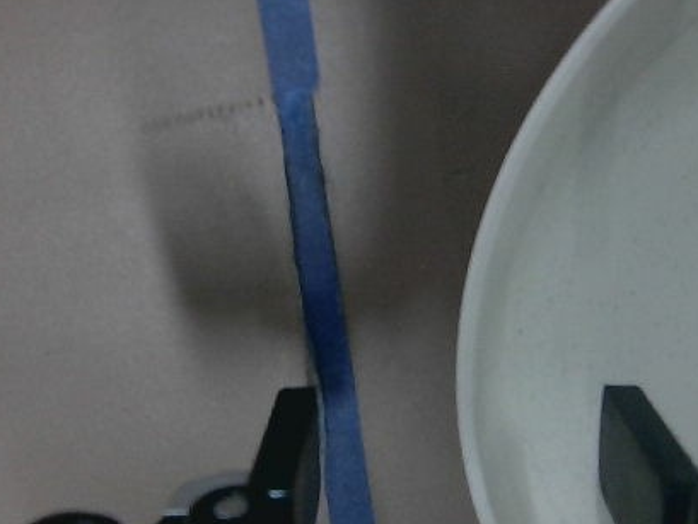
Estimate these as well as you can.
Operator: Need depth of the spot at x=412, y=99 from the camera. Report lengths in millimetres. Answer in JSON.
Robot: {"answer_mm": 167}
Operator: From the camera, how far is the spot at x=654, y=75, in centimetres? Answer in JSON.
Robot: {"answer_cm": 15.6}
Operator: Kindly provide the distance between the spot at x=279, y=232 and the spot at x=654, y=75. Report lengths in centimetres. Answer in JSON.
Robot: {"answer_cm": 8.5}
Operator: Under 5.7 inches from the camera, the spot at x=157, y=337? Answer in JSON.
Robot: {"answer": false}
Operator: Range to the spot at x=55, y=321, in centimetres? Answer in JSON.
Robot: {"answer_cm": 18.2}
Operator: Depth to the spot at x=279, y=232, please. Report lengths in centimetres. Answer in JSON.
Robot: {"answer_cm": 17.6}
